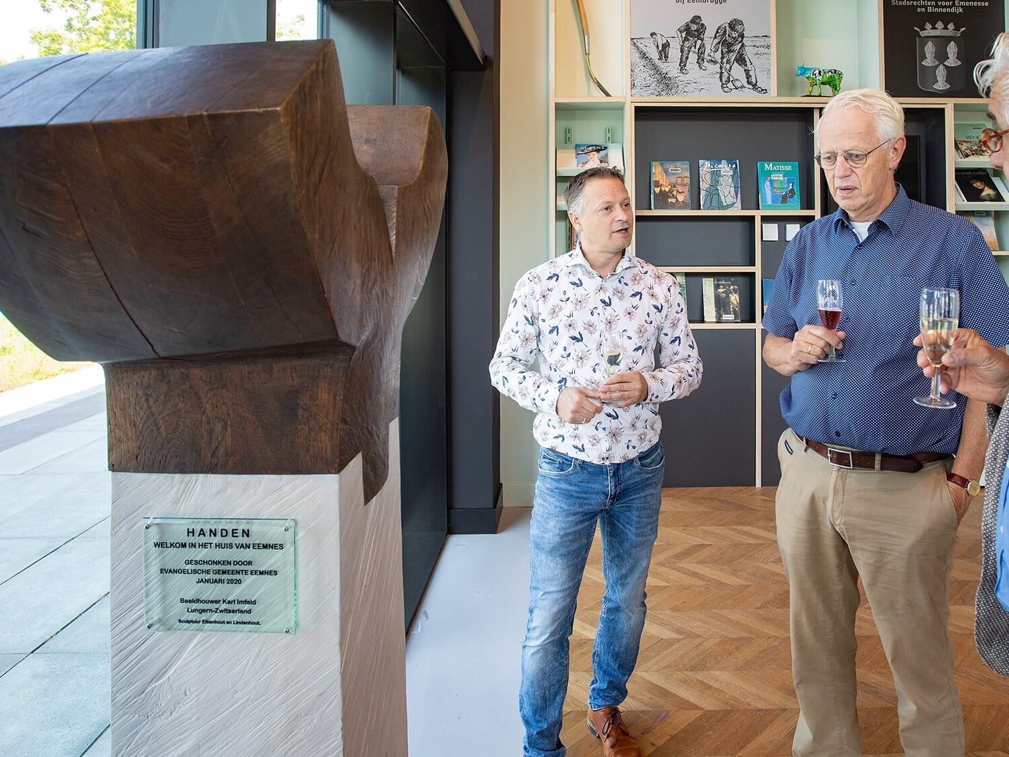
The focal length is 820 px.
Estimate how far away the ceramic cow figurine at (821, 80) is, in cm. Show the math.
Edge pixels: (795, 75), (842, 81)
True size ≈ 31.4 cm
Apparent size = √((842 − 795)² + (81 − 75)²) = 47 px
Depth = focal length × true size ÷ apparent size = 820 × 31.4 ÷ 47 = 547.8 cm
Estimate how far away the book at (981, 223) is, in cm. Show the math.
Edge pixels: (963, 211), (998, 250)
True size ≈ 35.8 cm
Apparent size = √((998 − 963)² + (250 − 211)²) = 52 px
Depth = focal length × true size ÷ apparent size = 820 × 35.8 ÷ 52 = 564.5 cm
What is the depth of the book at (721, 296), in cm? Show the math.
Edge pixels: (721, 277), (721, 321)
True size ≈ 30.1 cm
Apparent size = 321 − 277 = 44 px
Depth = focal length × true size ÷ apparent size = 820 × 30.1 ÷ 44 = 561.0 cm
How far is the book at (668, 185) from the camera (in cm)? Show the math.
Edge pixels: (670, 161), (670, 209)
True size ≈ 32.8 cm
Apparent size = 209 − 161 = 48 px
Depth = focal length × true size ÷ apparent size = 820 × 32.8 ÷ 48 = 560.3 cm
